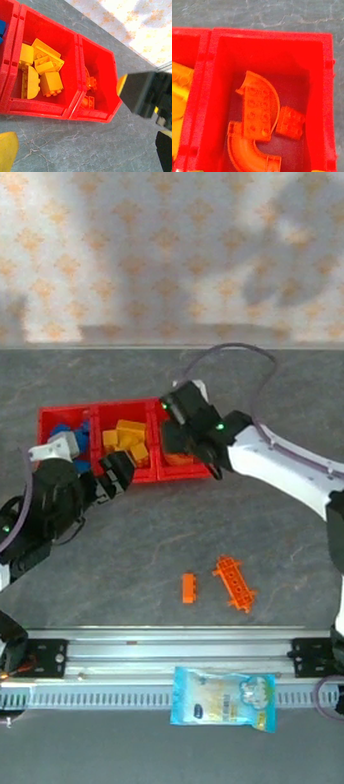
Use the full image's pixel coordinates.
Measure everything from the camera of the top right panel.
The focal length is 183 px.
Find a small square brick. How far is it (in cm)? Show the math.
Location: (290, 122)
Edges: (287, 137), (294, 109)
Size in pixels = sqrt((294 - 287)^2 + (137 - 109)^2) = 29 px
Physical size: about 3.3 cm
Depth = focal length * physical size / size in pixels = 183 * 3.3 / 29 = 20.8 cm
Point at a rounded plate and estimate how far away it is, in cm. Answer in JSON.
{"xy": [273, 102], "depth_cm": 22.0}
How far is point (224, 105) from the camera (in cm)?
21.6
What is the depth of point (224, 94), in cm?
21.0
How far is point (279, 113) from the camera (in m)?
0.216
